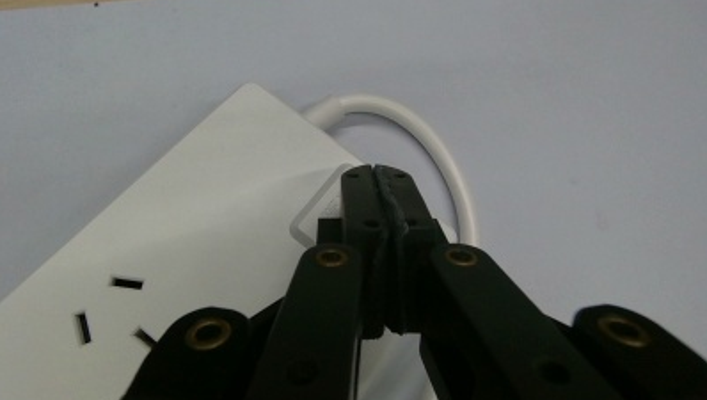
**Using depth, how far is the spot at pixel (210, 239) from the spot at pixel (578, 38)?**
Around 20.7cm

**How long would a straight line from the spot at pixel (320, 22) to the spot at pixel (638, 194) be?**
Around 16.2cm

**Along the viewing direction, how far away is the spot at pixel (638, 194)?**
Around 17.2cm

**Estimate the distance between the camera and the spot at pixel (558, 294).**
Around 14.8cm

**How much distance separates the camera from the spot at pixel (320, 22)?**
Around 17.3cm

